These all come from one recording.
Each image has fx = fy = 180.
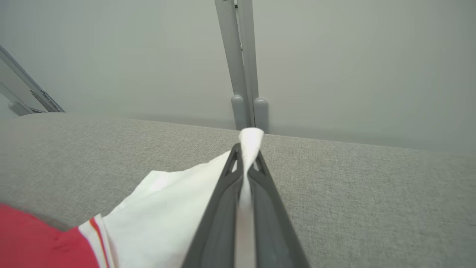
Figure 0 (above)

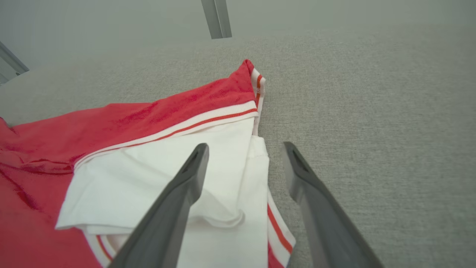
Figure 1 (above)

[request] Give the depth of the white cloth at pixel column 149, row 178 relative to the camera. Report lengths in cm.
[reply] About 13.0 centimeters.
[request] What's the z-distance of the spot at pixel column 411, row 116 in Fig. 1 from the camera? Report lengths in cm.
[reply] About 15.5 centimeters.
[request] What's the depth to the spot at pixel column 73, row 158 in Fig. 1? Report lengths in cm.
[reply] About 16.3 centimeters.
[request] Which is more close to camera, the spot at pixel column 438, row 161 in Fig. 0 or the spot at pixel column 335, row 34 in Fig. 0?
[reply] The spot at pixel column 438, row 161 in Fig. 0.
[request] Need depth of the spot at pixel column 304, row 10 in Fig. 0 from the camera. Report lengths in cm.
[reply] About 32.7 centimeters.
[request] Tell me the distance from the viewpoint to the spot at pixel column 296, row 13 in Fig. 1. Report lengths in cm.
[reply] About 52.9 centimeters.
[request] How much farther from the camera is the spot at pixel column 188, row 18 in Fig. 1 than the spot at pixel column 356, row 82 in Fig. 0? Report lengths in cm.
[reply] 20.8 centimeters.
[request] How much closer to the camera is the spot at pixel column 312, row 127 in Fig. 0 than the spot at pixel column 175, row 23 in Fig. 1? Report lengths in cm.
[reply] 10.6 centimeters.
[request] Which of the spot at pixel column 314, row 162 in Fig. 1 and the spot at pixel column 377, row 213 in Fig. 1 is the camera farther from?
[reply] The spot at pixel column 314, row 162 in Fig. 1.
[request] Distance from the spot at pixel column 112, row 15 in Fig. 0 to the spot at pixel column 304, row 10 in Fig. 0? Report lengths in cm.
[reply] About 47.3 centimeters.
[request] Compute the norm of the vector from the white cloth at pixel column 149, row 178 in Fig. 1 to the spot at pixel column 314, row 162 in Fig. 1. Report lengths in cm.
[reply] About 12.3 centimeters.
